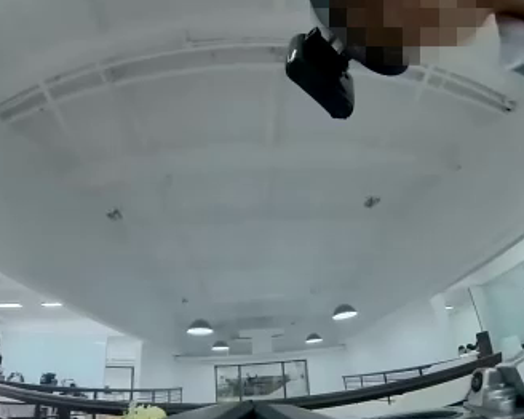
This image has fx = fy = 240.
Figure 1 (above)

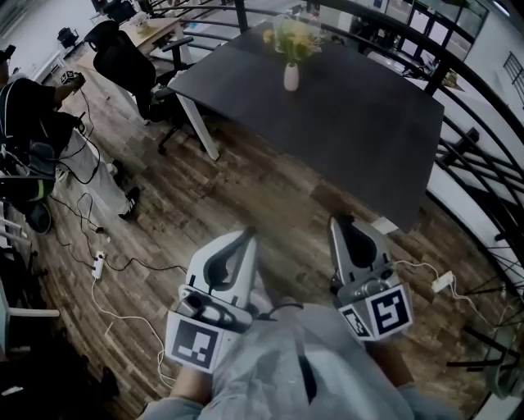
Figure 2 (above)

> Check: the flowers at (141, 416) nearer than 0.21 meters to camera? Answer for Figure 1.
no
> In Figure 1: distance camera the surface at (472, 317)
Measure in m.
3.9 meters, roughly.
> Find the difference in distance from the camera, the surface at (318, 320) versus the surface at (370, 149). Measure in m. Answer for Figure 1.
3.4 meters.
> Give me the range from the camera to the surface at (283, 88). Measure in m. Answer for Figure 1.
It's 2.4 meters away.
